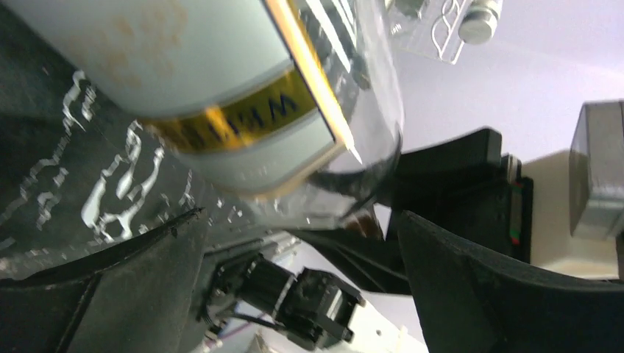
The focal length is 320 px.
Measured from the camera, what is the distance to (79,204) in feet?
0.49

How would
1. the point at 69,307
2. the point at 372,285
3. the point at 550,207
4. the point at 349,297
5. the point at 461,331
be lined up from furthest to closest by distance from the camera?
the point at 349,297
the point at 372,285
the point at 550,207
the point at 461,331
the point at 69,307

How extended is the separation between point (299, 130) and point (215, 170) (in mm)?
27

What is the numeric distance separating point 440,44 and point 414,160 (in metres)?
0.38

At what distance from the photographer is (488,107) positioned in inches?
24.98

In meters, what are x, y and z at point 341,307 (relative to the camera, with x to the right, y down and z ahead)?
(0.041, 0.150, 0.372)

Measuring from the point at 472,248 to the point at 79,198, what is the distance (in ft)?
0.55

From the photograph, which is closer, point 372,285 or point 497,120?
point 372,285

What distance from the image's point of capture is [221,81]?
0.07 m

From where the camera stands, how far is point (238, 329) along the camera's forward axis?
0.52 metres

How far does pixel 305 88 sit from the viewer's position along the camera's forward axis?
75 millimetres

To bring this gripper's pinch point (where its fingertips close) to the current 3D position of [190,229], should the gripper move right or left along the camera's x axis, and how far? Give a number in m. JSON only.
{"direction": "left", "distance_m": 0.045}

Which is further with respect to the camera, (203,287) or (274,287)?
(274,287)

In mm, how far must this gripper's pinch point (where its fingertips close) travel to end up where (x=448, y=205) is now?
89

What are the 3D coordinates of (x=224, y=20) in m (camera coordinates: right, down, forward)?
(-0.017, -0.032, 0.064)

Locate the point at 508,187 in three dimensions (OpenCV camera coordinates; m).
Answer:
(0.098, 0.004, 0.153)

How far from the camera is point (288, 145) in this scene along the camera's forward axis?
0.273ft

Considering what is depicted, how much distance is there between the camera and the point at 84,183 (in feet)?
0.49

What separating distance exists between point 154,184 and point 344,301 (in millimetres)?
269

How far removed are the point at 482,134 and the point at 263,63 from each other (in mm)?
138

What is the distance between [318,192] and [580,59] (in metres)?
0.76

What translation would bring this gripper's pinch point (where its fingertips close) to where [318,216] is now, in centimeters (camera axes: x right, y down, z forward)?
(0.7, -0.3, -1.9)

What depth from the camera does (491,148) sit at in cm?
15.7

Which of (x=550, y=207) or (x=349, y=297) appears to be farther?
(x=349, y=297)

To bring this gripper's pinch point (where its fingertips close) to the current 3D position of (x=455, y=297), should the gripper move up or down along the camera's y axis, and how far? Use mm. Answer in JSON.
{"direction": "down", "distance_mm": 18}

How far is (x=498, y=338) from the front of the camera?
0.07 m

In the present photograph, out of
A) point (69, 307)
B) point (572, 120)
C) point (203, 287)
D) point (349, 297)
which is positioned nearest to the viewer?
point (69, 307)
